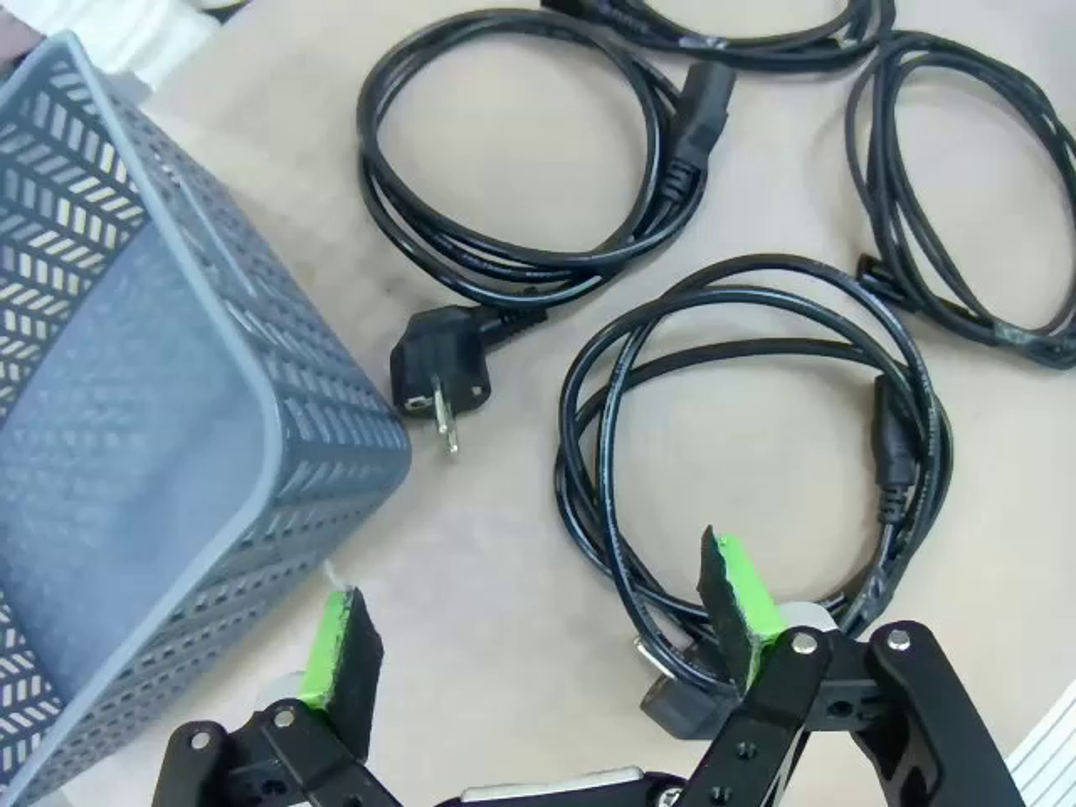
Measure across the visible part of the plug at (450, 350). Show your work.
Actual size ≈ 3.7 cm
Edge pixels: (409, 323), (489, 376)
Size in pixels = √((489 − 409)² + (376 − 323)²) = 96 px
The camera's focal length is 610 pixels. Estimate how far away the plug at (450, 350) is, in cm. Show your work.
Depth = focal length × actual size ÷ size in pixels = 610 × 3.7 ÷ 96 = 23.5 cm
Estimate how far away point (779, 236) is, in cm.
24.0
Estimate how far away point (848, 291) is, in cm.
21.8
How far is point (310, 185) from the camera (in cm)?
26.4
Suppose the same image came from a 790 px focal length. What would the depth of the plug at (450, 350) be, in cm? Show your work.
Depth = focal length × actual size ÷ size in pixels = 790 × 3.7 ÷ 96 = 30.4 cm
